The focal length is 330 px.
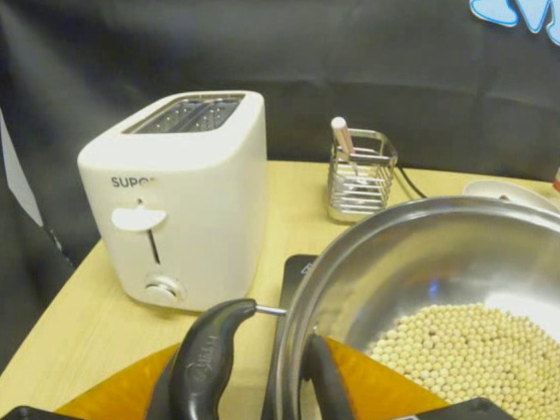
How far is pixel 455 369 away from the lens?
0.576ft

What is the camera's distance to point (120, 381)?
0.09 metres

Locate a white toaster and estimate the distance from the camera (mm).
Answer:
(179,192), 204 mm

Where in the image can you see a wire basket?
[360, 177]

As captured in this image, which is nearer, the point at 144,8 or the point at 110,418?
the point at 110,418

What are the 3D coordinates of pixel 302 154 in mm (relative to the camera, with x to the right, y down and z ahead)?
(42, -116, 586)

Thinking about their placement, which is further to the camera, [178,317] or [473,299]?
[178,317]

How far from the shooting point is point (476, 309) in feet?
0.72

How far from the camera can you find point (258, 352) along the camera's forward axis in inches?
10.01

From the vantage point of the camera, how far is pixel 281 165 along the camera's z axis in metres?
0.58

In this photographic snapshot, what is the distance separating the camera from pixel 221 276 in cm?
26.0

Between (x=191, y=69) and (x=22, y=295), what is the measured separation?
0.60 m

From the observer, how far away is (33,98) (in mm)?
456

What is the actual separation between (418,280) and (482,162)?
19.95 inches

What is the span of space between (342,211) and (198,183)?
27.1 centimetres

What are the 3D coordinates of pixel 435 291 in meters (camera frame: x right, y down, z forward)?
(0.127, 0.074, 0.231)

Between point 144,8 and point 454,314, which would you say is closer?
point 454,314

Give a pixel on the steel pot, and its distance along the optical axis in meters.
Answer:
(465,263), 0.232 meters

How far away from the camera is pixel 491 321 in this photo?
20.8 centimetres

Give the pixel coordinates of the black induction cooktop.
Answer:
(298, 268)

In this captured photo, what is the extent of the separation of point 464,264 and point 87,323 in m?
0.35
